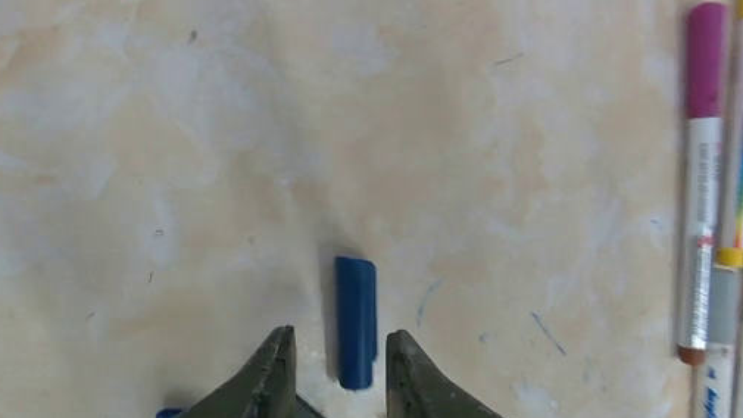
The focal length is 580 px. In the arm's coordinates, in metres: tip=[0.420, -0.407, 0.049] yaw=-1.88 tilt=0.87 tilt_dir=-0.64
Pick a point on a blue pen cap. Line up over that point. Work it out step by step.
Blue pen cap: at (356, 296)
Where the gripper would land: (306, 326)
Offset right in the picture ~ 0.013 m
Offset up in the picture ~ 0.009 m
Picture right, in the arm's axes = (cos(yaw), sin(yaw)) = (cos(-1.88), sin(-1.88)) = (-0.304, -0.953)
Picture up, in the arm's axes = (-sin(yaw), cos(yaw)) = (0.953, -0.304)
Move = offset right * picture right + offset up * picture up = 0.013 * (-0.304, -0.953) + 0.009 * (0.953, -0.304) = (0.005, -0.015) m
Goal = tip + move = (0.420, -0.407) + (0.005, -0.015) = (0.425, -0.422) m
Length of the move = sqrt(0.005**2 + (-0.015)**2) = 0.016 m
Already lined up (within 0.02 m)? 0.016 < 0.02, so yes
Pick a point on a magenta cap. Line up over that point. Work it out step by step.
Magenta cap: at (706, 19)
Where the gripper would land: (306, 326)
Offset right in the picture ~ 0.154 m
Offset up in the picture ~ 0.108 m
Picture right, in the arm's axes = (cos(yaw), sin(yaw)) = (cos(-1.88), sin(-1.88)) = (-0.304, -0.953)
Picture up, in the arm's axes = (-sin(yaw), cos(yaw)) = (0.953, -0.304)
Move = offset right * picture right + offset up * picture up = 0.154 * (-0.304, -0.953) + 0.108 * (0.953, -0.304) = (0.056, -0.180) m
Goal = tip + move = (0.420, -0.407) + (0.056, -0.180) = (0.476, -0.587) m
Length of the move = sqrt(0.056**2 + (-0.180)**2) = 0.189 m
Already lined up (within 0.02 m)? 0.189 >= 0.02, so no
